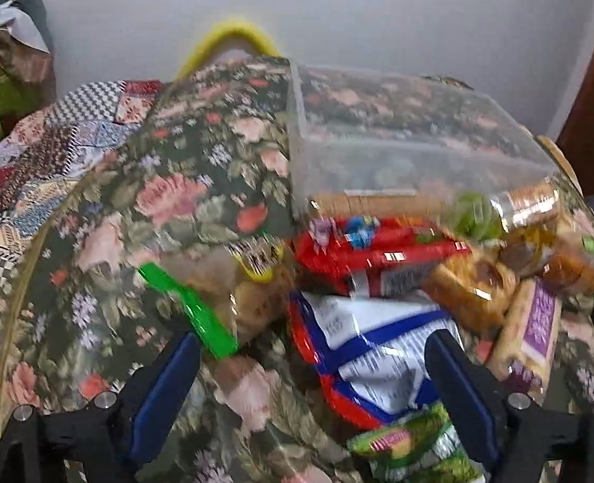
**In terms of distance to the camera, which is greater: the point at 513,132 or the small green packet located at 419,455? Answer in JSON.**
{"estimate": "point at 513,132"}

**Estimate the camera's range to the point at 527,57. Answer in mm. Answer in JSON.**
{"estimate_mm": 1321}

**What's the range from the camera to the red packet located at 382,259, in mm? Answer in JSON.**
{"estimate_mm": 147}

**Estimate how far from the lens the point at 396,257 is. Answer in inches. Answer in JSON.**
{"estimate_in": 5.8}

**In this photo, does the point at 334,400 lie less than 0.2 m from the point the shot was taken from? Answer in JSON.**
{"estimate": true}

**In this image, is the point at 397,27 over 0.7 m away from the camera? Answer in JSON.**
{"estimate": true}

